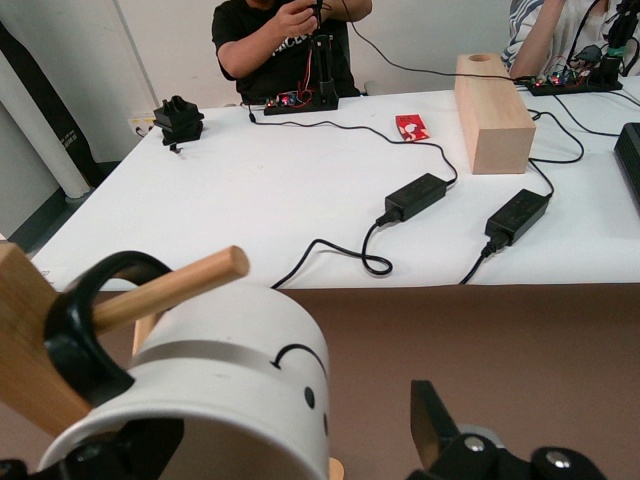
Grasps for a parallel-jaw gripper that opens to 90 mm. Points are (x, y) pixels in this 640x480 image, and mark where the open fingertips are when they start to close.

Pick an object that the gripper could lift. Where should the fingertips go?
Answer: [[505, 199], [548, 221]]

